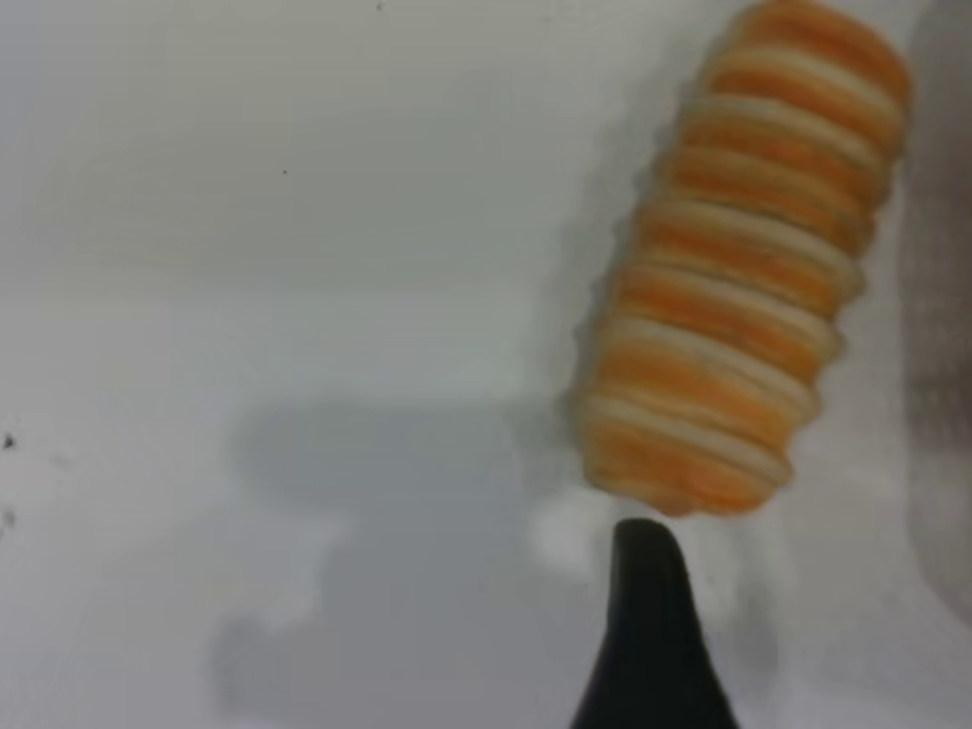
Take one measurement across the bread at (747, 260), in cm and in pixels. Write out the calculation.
Real span: about 6.1 cm
Opposite edges: (635, 219), (852, 298)
Apparent span = sqrt((852 - 635)^2 + (298 - 219)^2) = 231 px
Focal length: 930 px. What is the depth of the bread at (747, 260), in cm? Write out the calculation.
Depth = focal length * real span / apparent span = 930 * 6.1 / 231 = 24.6 cm
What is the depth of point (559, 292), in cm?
27.7
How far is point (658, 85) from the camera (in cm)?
28.8
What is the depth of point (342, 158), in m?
0.276
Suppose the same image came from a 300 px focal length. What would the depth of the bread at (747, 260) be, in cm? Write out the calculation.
Depth = focal length * real span / apparent span = 300 * 6.1 / 231 = 7.9 cm
